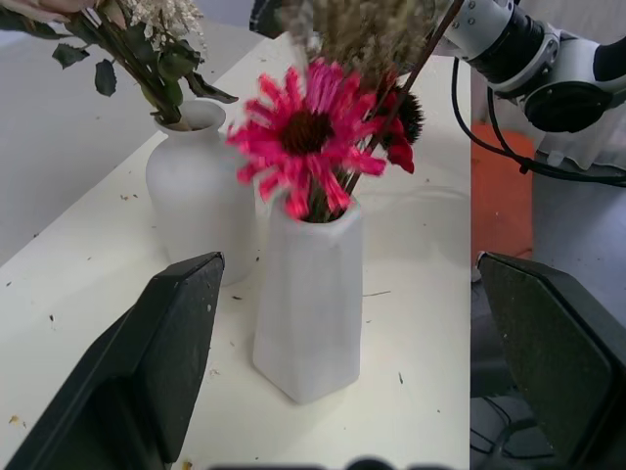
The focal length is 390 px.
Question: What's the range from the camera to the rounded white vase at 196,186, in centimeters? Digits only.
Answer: 24.5

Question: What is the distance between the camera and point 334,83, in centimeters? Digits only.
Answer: 13.9

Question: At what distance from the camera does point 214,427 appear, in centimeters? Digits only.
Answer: 23.4

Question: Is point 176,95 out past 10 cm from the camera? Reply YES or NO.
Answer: YES.

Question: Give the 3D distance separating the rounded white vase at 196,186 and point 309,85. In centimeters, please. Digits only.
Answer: 12.7

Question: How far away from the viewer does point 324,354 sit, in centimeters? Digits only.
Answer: 21.3

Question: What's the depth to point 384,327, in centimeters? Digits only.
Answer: 29.1

